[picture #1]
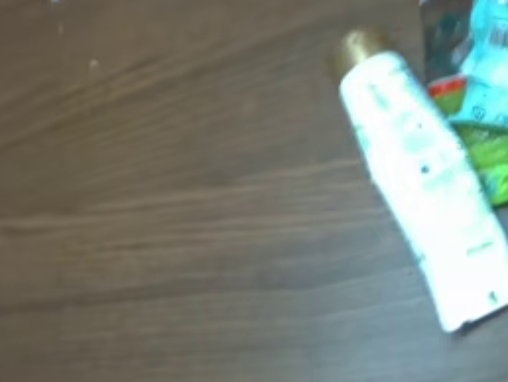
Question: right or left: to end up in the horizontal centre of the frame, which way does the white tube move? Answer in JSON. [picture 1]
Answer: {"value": "left"}

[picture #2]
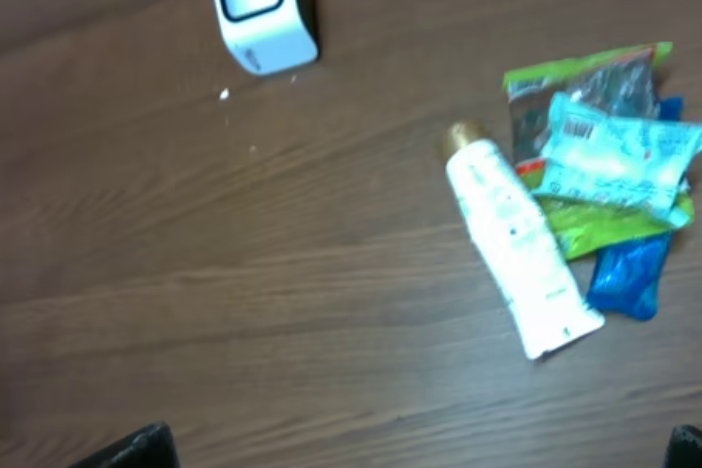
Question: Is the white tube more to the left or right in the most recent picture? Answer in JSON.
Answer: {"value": "right"}

